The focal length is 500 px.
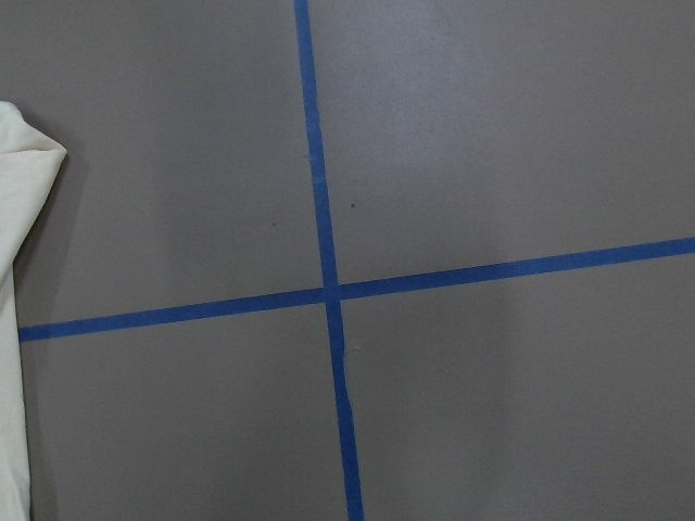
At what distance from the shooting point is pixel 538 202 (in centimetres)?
32.8

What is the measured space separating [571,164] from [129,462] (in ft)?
1.143

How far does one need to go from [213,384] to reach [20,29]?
30.5 centimetres

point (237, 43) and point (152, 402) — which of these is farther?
point (237, 43)

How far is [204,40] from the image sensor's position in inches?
14.30

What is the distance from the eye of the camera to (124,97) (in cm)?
36.2

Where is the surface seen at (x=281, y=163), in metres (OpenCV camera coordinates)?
(-0.046, -0.066, 0.346)

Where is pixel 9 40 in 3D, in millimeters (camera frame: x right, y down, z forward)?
(-256, -165, 376)

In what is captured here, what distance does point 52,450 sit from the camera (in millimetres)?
331

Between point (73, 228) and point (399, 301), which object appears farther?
point (73, 228)

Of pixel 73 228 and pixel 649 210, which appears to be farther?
pixel 73 228

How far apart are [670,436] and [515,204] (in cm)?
16.9

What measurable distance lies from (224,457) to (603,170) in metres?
0.308

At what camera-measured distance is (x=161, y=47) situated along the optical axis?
1.198 feet

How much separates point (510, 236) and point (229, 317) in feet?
0.631

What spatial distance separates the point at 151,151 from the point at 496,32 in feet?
0.835

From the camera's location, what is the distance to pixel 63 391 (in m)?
0.336

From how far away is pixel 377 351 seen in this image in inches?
12.72

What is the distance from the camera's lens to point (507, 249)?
12.81 inches

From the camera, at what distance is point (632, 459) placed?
0.993ft

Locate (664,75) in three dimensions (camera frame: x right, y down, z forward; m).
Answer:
(0.210, -0.122, 0.333)
